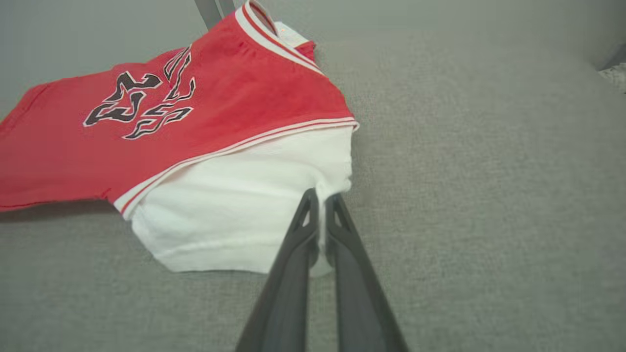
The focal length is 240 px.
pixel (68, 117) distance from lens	0.23 metres
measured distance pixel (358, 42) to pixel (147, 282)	0.31 metres
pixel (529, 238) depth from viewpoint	0.14 metres
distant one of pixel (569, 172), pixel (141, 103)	pixel (141, 103)
